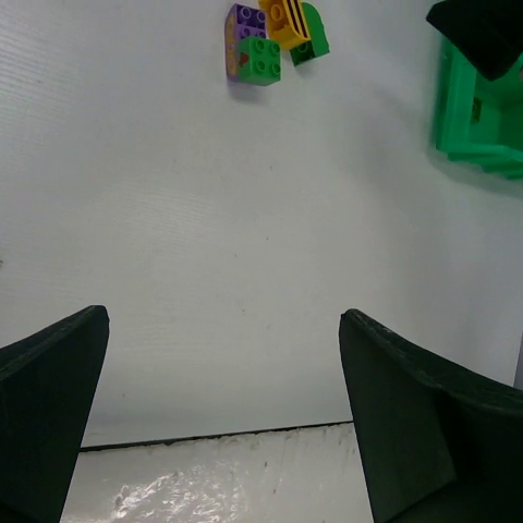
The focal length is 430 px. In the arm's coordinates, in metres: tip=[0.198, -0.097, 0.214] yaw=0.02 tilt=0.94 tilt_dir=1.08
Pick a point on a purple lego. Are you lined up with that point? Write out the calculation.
Purple lego: pixel (244, 21)
Where the gripper would land, going straight down: (78, 267)
Gap right in the image ≈ 0.135 m
Gap up in the image ≈ 0.203 m
Image right, in the arm's axes = (cos(yaw), sin(yaw)) = (cos(0.02), sin(0.02)) = (1.000, 0.020)
Image up, in the arm's axes = (-sin(yaw), cos(yaw)) = (-0.020, 1.000)
Move = gap right * image right + gap up * image up = 0.135 * (1.000, 0.020) + 0.203 * (-0.020, 1.000) = (0.131, 0.206) m
New position = tip + move = (0.198, -0.097) + (0.131, 0.206) = (0.329, 0.109) m
Length of the move = sqrt(0.131^2 + 0.206^2) = 0.244 m
Lined up (within 0.02 m)? 0.244 >= 0.02, so no
